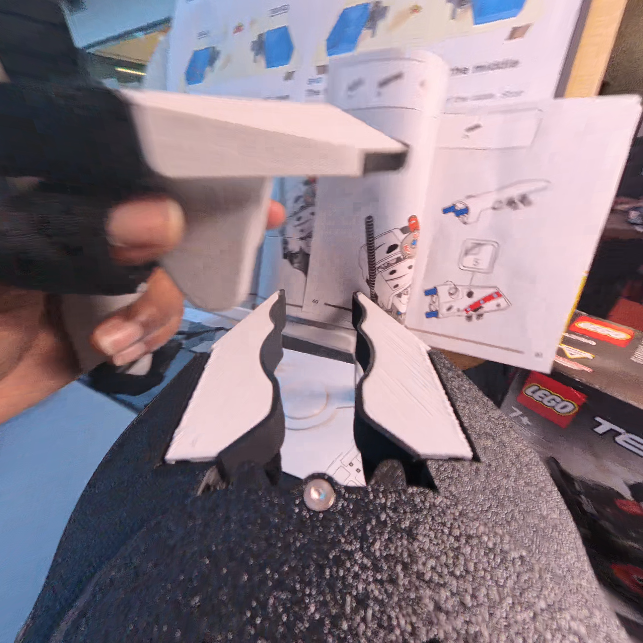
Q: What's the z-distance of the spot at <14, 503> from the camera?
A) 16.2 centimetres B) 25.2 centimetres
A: B) 25.2 centimetres
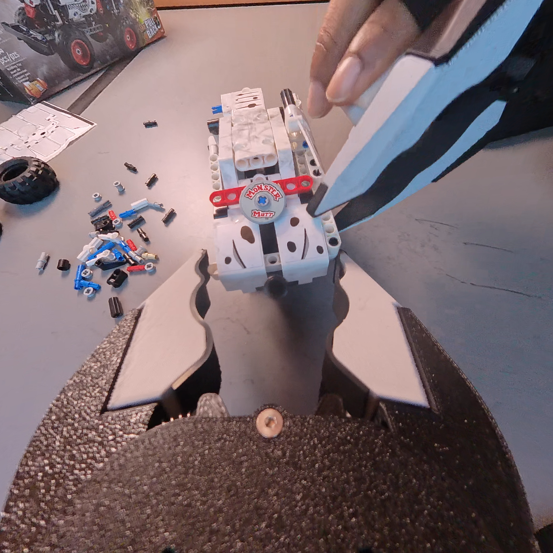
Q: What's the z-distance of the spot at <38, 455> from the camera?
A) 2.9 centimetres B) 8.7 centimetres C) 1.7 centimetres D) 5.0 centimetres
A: D) 5.0 centimetres
